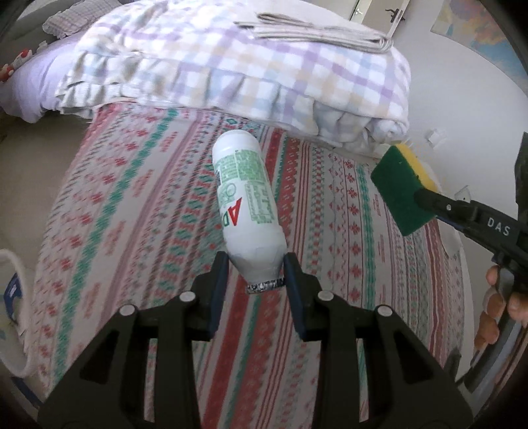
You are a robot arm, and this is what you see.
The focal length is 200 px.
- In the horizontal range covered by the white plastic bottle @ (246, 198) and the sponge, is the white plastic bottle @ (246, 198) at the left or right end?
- Left.
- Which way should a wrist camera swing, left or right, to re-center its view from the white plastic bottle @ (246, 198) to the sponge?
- Right.
